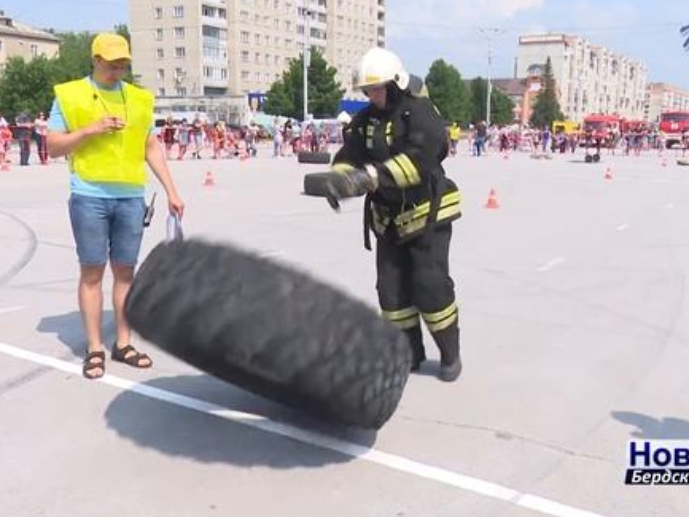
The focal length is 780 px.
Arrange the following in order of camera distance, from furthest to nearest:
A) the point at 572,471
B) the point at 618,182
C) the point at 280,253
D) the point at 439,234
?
1. the point at 618,182
2. the point at 280,253
3. the point at 439,234
4. the point at 572,471

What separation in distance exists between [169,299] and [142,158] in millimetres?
1488

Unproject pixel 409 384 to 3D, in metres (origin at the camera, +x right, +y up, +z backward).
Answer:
(0.36, -0.69, -4.28)

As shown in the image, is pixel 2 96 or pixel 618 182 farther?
pixel 2 96

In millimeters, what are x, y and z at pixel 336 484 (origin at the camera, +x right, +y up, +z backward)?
(-32, -910, -3133)

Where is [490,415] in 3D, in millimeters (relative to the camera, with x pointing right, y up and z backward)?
(727, -781, -3843)

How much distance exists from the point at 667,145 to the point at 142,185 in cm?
4838

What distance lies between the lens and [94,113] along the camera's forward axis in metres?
4.13

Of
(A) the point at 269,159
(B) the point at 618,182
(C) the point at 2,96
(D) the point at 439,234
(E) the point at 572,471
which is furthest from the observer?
(C) the point at 2,96

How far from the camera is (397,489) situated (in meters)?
3.09

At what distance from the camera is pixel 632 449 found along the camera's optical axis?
3433mm

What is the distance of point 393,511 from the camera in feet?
9.59

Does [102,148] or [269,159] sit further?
[269,159]

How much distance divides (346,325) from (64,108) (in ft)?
6.69

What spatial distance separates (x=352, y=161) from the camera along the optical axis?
4029 mm

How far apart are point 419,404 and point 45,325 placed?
9.41ft

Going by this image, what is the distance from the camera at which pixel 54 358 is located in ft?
15.5

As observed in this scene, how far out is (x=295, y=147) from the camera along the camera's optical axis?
34374 millimetres

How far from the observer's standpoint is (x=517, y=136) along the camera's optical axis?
44477 millimetres

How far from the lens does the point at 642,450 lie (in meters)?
3.42

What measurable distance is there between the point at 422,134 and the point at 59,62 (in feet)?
258

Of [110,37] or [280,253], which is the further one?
[280,253]

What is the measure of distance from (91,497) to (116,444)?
491 millimetres
